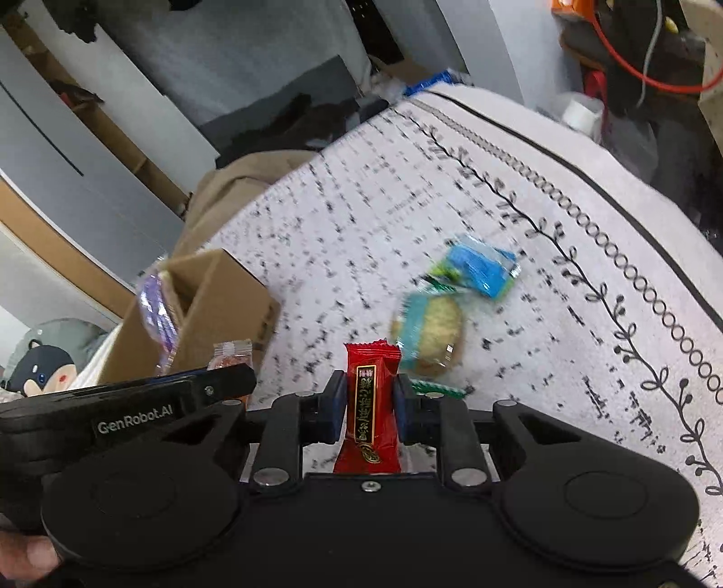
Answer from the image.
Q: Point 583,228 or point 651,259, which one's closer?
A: point 651,259
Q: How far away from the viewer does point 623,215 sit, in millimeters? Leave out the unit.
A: 194
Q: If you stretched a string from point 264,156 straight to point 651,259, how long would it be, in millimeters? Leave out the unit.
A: 961
